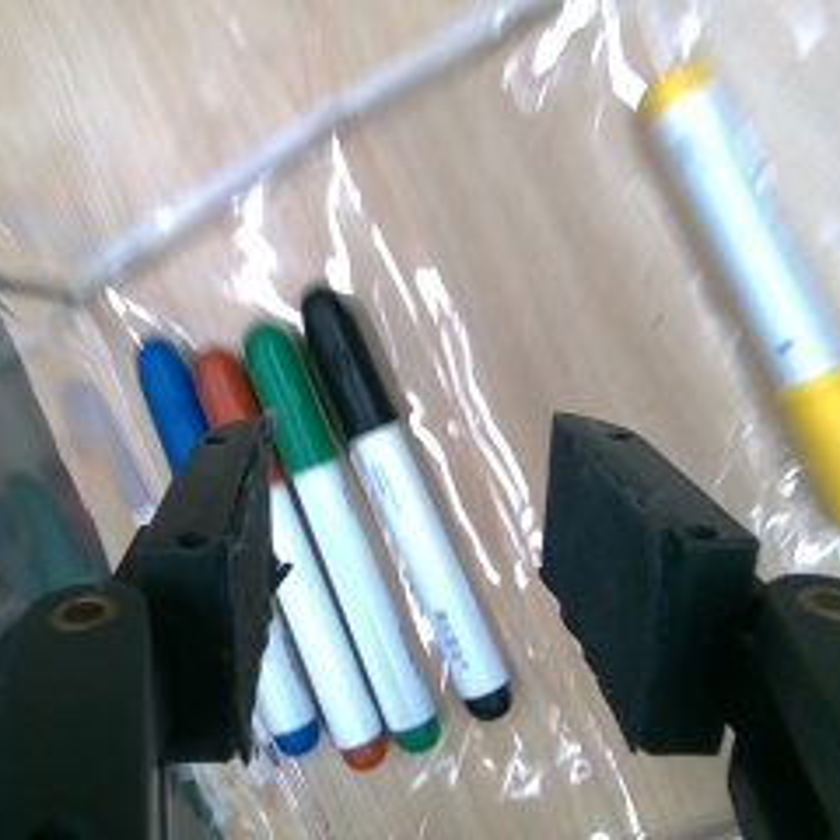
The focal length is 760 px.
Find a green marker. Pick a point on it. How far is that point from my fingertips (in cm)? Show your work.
Where the fingertips would meet: at (405, 478), depth ~ 11.2 cm
Green marker: at (278, 369), depth ~ 22.3 cm
Ahead = object depth - fingertip depth = 22.3 - 11.2 = 11.1 cm
Right of the fingertips ~ -2.8 cm
Down from the fingertips ~ -2.4 cm
Straight-line distance = sqrt(ahead**2 + right**2 + down**2) = sqrt(11.1**2 + (-2.8)**2 + (-2.4)**2) = 11.7 cm
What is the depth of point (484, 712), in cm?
21.6
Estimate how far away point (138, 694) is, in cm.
5.9
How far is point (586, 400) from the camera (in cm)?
21.8
